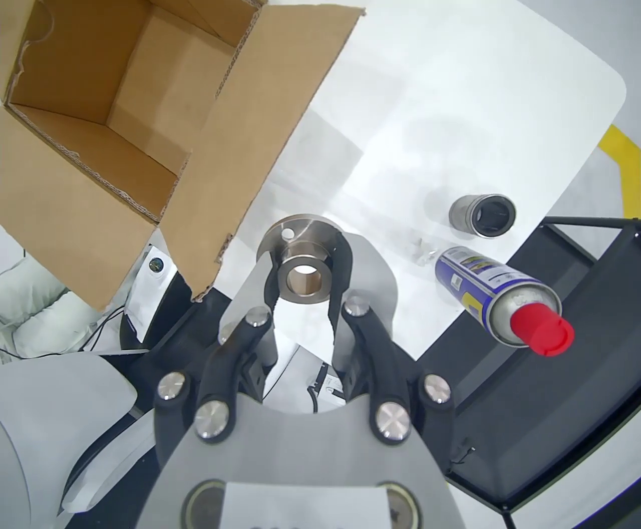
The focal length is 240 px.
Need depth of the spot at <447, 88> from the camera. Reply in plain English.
The depth of the spot at <447, 88> is 12.1 inches.
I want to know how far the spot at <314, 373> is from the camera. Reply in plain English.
The spot at <314, 373> is at a depth of 46.8 inches.
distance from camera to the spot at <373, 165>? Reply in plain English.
In this image, the depth of the spot at <373, 165> is roughly 13.7 inches.
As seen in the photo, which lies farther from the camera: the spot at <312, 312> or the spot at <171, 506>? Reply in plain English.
Comparing the spot at <312, 312> with the spot at <171, 506>, the object at greater depth is the spot at <312, 312>.
